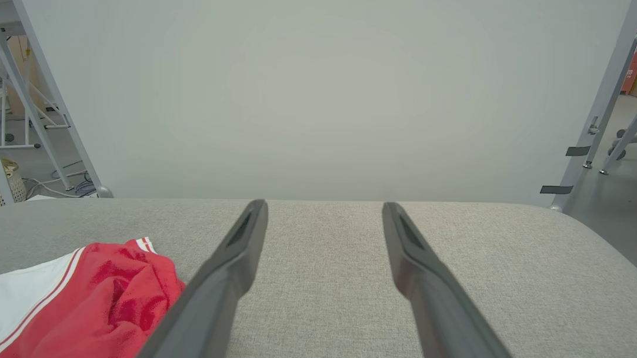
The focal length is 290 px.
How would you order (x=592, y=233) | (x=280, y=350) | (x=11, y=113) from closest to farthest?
(x=280, y=350), (x=592, y=233), (x=11, y=113)

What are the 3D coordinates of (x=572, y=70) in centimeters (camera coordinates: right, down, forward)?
(46.6, -20.1, 52.3)

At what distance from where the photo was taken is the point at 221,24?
55.9 cm

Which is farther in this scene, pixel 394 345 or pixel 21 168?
pixel 21 168

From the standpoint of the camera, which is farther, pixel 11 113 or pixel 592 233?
pixel 11 113

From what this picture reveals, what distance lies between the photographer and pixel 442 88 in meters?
0.570

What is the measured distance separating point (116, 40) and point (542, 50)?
0.841 m

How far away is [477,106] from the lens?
0.578 meters

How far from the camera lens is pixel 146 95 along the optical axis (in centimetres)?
65.7

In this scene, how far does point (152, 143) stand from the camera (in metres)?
0.720

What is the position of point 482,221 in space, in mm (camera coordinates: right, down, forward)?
(241, 62, 425)

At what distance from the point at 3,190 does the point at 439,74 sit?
1504 mm

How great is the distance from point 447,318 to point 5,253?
573 millimetres

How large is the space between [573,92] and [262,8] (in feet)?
2.005

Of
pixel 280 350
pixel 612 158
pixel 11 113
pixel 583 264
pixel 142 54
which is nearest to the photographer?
pixel 280 350

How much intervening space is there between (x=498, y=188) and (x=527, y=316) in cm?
44.8

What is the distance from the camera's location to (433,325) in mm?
66

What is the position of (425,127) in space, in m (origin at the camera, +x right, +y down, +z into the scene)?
(0.225, -0.107, 0.612)

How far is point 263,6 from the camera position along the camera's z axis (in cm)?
53.4

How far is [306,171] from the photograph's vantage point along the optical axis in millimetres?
700

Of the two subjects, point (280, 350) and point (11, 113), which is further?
point (11, 113)

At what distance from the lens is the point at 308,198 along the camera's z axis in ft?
2.416

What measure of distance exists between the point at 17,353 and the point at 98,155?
66.1 centimetres
